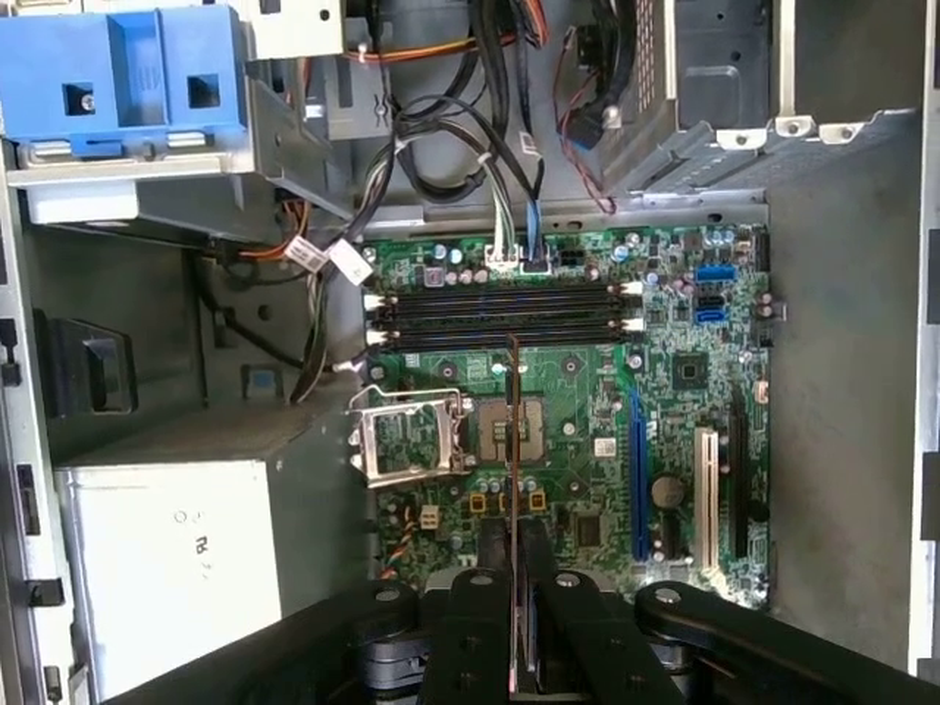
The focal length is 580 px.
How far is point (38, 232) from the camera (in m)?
0.22
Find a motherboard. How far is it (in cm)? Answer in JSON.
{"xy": [641, 326], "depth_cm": 33.1}
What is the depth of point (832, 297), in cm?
28.8
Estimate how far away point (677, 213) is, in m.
0.35
